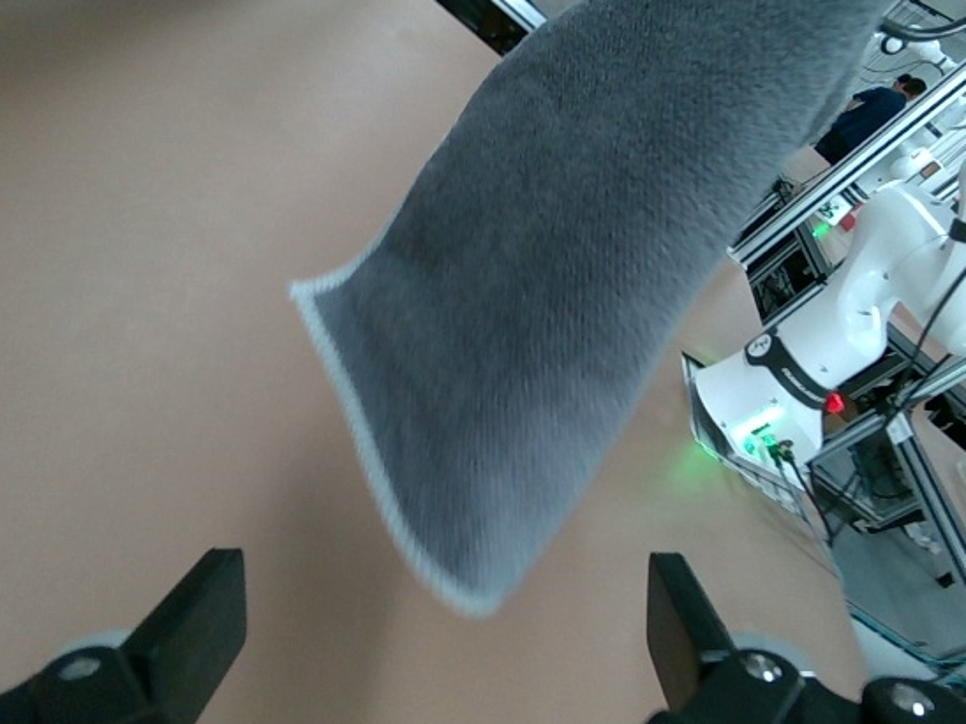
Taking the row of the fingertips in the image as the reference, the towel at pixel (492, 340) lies above it.
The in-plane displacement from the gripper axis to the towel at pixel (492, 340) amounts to 0.4 inches to the right and 1.8 inches up.
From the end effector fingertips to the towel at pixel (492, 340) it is 3.5 inches.
